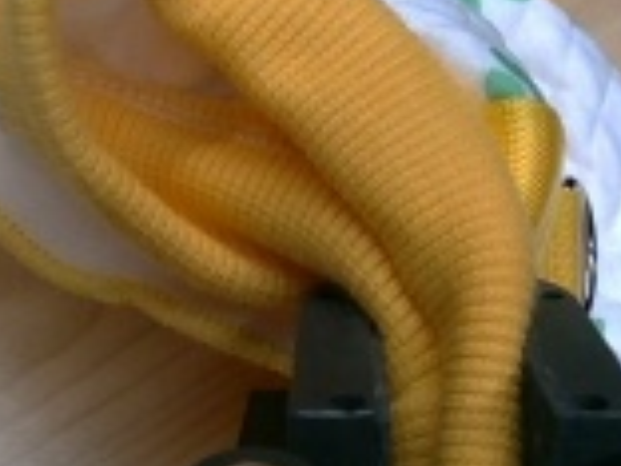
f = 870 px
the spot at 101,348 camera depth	17 cm
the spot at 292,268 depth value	10 cm
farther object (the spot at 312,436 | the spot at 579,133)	the spot at 579,133
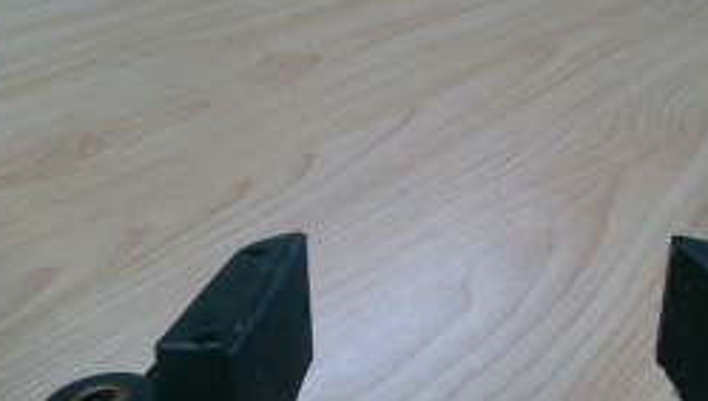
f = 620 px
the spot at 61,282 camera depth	25 cm
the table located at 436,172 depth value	30 cm
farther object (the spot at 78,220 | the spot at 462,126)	the spot at 462,126
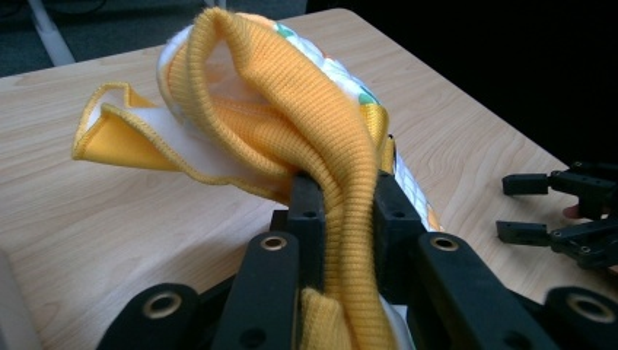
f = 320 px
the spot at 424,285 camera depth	7 cm
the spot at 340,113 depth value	9 cm
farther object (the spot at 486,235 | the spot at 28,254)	the spot at 486,235
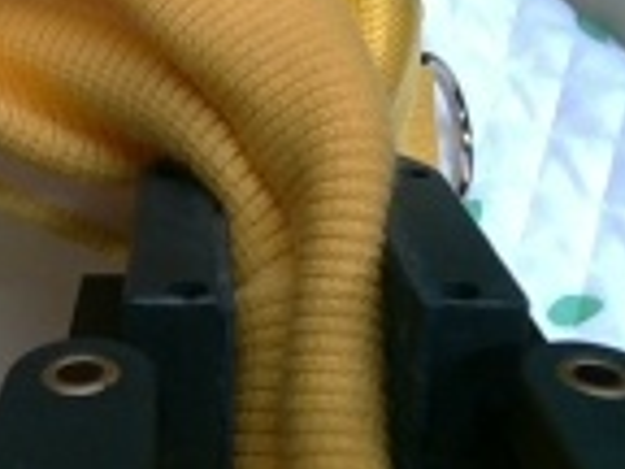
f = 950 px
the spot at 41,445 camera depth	6 cm
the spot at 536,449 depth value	7 cm
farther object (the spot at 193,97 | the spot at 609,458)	the spot at 193,97
